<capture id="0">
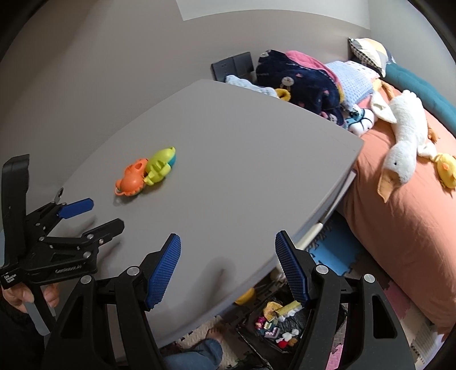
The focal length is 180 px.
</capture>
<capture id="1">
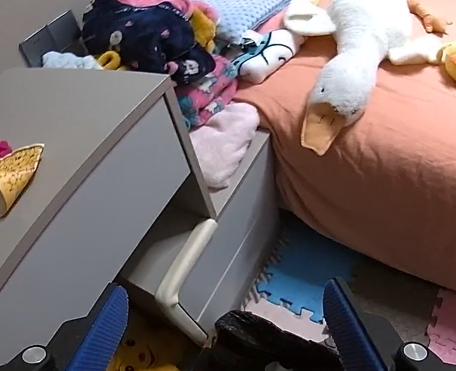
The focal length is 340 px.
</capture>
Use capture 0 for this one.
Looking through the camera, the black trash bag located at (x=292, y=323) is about 60.6 centimetres away.
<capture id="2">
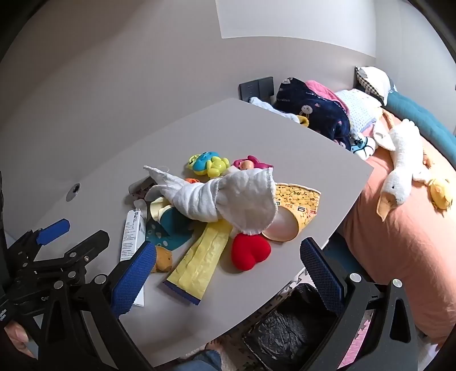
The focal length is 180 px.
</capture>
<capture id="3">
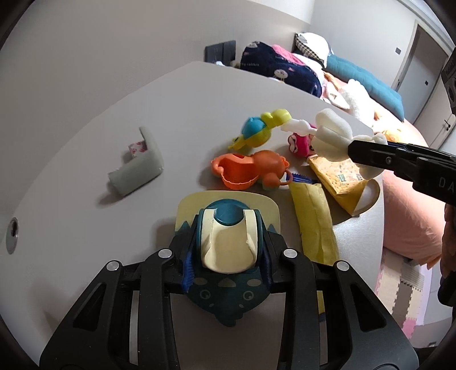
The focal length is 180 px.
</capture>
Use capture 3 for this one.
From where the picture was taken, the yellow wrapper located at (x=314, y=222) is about 14.3 centimetres away.
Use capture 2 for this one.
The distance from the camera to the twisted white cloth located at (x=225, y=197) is 18.9 centimetres.
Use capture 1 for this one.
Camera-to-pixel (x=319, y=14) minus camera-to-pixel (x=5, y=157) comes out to 55.1 centimetres.
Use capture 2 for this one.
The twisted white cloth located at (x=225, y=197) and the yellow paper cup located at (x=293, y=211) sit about 8.1 centimetres from each other.
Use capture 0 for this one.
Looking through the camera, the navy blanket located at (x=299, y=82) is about 40.2 centimetres away.
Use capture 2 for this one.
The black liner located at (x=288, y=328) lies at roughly 61.6 centimetres from the camera.
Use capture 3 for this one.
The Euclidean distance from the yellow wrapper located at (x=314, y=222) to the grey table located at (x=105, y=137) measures 29.2 centimetres.
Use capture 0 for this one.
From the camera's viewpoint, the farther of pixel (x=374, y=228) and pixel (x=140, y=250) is pixel (x=374, y=228).
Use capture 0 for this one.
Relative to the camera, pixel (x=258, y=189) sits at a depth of 21.1 centimetres.
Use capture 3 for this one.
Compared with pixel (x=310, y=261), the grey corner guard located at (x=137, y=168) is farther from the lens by 8.6 centimetres.
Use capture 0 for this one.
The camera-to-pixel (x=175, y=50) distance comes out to 36.4 centimetres.
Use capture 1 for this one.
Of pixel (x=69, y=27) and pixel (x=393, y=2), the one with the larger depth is pixel (x=393, y=2).
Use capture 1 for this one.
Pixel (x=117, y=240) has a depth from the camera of 42.6 centimetres.
